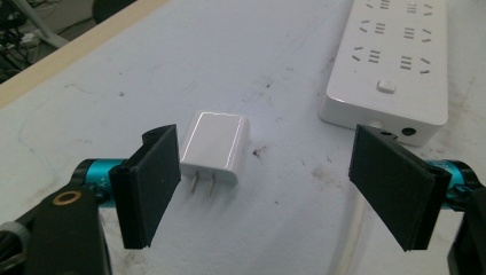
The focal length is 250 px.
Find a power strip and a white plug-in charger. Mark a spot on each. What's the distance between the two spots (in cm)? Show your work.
Power strip: at (386, 91), depth ≈ 19.1 cm
White plug-in charger: at (217, 138), depth ≈ 18.5 cm
Difference across the image ≈ 13.5 cm
Depth difference = 19.1 - 18.5 = 0.6 cm
Straight-line distance = √(difference across the image² + depth difference²) = √(13.5² + 0.6²) = 13.5 cm
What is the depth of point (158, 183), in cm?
8.4
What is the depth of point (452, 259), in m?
0.068
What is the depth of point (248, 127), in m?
0.196
